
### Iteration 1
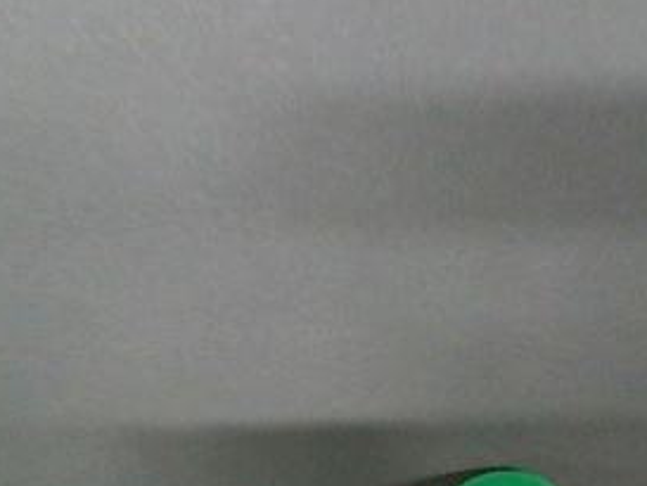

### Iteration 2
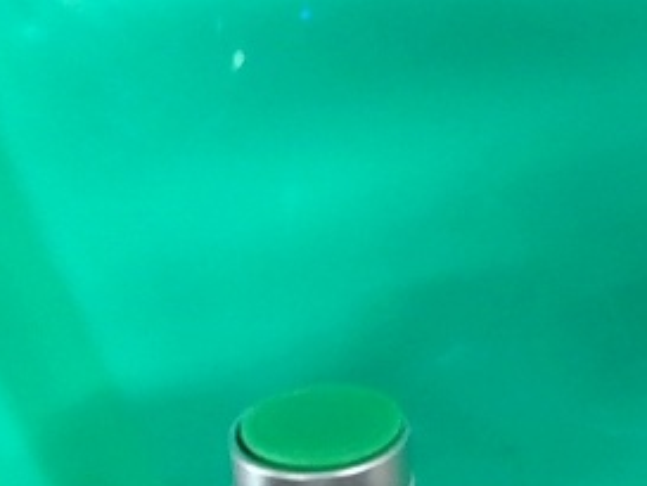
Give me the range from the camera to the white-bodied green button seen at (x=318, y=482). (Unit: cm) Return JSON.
{"value_cm": 13.1}

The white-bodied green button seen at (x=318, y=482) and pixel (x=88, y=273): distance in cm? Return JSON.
{"value_cm": 9.1}

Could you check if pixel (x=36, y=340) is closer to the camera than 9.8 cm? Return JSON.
{"value": false}


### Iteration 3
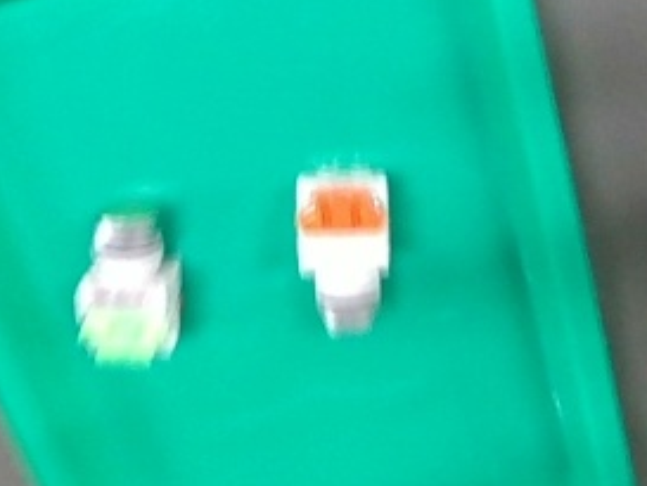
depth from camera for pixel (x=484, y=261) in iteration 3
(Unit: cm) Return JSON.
{"value_cm": 40.2}

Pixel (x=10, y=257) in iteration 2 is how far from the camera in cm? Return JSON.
{"value_cm": 19.4}

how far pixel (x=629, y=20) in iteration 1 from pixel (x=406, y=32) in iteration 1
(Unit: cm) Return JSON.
{"value_cm": 4.7}

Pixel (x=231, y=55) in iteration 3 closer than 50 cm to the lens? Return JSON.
{"value": true}

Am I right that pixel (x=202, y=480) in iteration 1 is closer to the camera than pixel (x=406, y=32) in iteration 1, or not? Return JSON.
{"value": false}

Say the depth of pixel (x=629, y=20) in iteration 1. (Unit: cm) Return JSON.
{"value_cm": 19.0}

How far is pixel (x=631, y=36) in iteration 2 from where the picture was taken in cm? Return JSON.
{"value_cm": 18.5}

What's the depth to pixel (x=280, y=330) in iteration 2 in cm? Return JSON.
{"value_cm": 20.7}

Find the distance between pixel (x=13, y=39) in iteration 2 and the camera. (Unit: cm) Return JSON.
{"value_cm": 18.6}

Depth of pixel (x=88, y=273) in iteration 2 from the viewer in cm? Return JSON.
{"value_cm": 20.3}

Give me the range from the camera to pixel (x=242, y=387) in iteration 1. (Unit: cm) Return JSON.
{"value_cm": 22.1}

